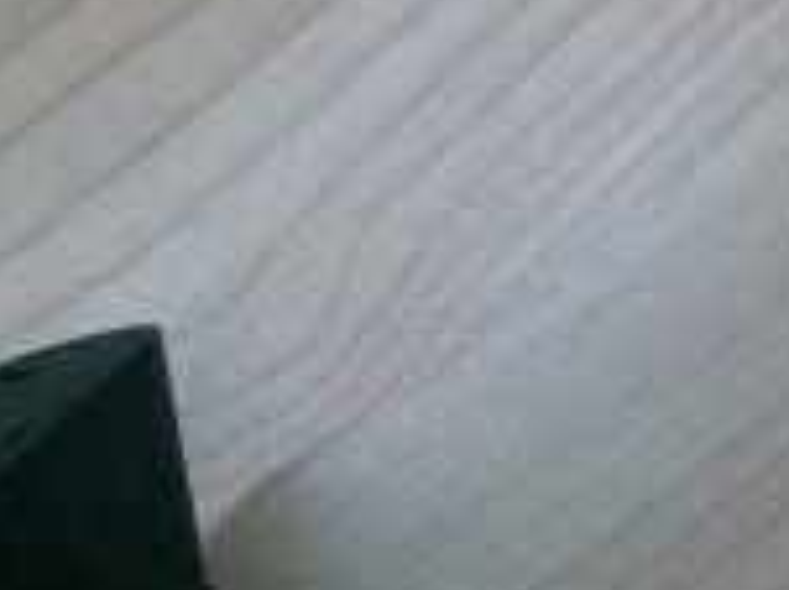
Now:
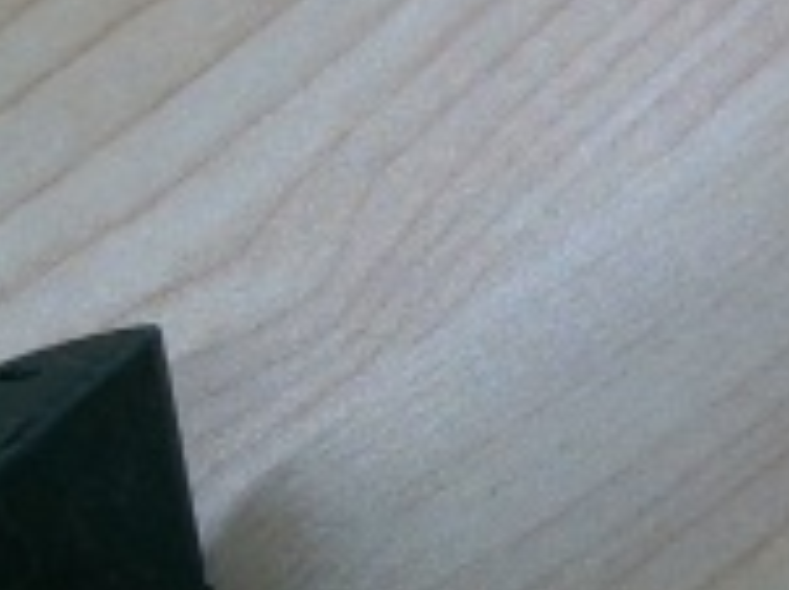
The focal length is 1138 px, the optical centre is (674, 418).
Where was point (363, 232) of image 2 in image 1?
[354, 283]
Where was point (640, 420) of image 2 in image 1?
[640, 473]
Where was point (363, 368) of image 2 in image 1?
[357, 424]
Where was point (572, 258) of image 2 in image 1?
[568, 306]
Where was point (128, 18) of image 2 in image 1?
[110, 64]
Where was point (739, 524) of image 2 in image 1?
[744, 579]
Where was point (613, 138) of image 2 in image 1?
[608, 181]
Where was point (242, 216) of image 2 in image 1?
[231, 268]
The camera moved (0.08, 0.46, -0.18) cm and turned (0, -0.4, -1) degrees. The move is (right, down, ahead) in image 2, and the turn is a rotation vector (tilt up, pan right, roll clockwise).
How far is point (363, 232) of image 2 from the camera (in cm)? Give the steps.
Match in image 1: (354, 283)
Lens distortion: small
With the camera's turn undone = (354, 283) rotated by (0, 0.4, 1) degrees = (365, 278)
Parallax in y = 278 - 232 = 46 px
Pixels from centre = 278 - 418 = -140 px
Depth = (focal length × move down - pixels from centre × move ahead) / parallax = (1138 × 0.46 - (-140) × (-0.18)) / 46 = (523.48 - 25.2) / 46 = 498.28 / 46 = 10.8 cm
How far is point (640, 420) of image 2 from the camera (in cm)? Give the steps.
Match in image 1: (640, 473)
Lens distortion: small
With the camera's turn undone = (640, 473) rotated by (0, 0.4, 1) degrees = (647, 472)
Parallax in y = 472 - 420 = 52 px
Pixels from centre = 472 - 418 = 54 px
Depth = (focal length × move down - pixels from centre × move ahead) / parallax = (1138 × 0.46 - 54 × (-0.18)) / 52 = (523.48 - (-9.72)) / 52 = 533.2 / 52 = 10.3 cm
